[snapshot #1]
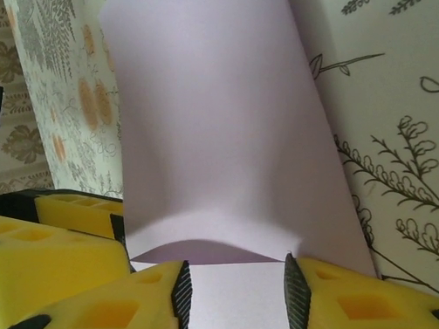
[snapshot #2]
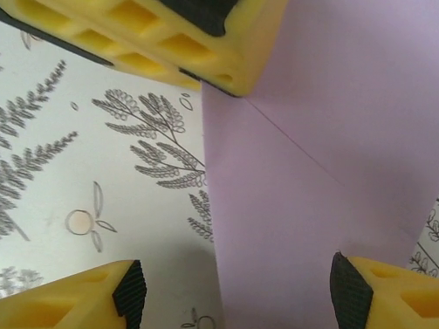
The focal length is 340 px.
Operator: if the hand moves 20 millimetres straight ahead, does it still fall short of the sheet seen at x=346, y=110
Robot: yes
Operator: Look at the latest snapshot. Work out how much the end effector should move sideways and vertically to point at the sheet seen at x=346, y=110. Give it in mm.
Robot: 43 millimetres right, 28 millimetres up
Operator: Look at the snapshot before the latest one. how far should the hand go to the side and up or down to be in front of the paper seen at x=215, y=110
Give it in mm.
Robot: 7 millimetres left, 39 millimetres up
